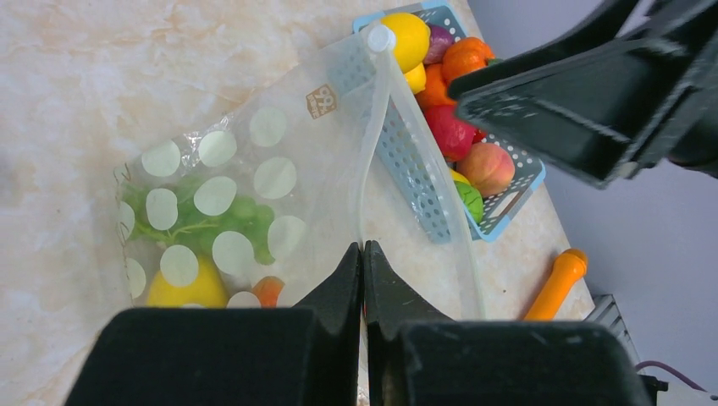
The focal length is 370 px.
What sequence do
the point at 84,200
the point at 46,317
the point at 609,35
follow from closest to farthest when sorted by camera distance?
the point at 609,35 → the point at 46,317 → the point at 84,200

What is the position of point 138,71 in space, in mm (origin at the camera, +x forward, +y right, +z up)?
(338, -212, 123)

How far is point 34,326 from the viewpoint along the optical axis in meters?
0.25

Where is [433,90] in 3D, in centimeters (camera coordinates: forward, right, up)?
(49.5, 9.2, 15.2)

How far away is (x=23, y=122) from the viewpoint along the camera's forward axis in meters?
0.28

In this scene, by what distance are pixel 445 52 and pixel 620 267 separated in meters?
0.54

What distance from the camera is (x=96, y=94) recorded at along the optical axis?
1.027ft

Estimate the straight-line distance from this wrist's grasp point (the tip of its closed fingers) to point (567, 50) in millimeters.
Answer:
177

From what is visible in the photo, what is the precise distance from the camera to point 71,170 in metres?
0.29

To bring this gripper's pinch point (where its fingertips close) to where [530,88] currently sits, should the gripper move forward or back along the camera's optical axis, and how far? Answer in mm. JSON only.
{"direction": "forward", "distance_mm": 23}

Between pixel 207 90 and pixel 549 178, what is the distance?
2.186 feet

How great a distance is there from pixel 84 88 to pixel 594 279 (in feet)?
2.81

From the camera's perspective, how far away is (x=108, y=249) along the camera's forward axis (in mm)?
288

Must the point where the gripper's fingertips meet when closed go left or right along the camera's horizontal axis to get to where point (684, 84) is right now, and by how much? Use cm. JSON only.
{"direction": "right", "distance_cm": 13.2}

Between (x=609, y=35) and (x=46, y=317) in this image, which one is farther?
(x=46, y=317)

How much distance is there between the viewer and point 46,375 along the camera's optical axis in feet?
0.81

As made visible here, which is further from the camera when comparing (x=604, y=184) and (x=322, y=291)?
(x=604, y=184)

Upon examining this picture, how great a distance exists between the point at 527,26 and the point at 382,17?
1.451 feet

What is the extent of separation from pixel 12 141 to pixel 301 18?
33.0cm

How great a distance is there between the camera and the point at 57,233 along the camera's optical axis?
10.72 inches

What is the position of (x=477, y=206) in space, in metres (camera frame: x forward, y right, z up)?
(0.448, 0.137, -0.005)

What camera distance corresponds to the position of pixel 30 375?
0.801ft

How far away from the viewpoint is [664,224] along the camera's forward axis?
622 mm

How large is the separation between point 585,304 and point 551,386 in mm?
754

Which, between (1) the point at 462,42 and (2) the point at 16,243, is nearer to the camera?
(2) the point at 16,243

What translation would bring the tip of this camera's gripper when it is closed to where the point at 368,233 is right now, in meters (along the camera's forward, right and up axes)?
(0.284, 0.004, -0.016)

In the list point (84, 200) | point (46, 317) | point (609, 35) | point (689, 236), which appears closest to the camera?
point (609, 35)
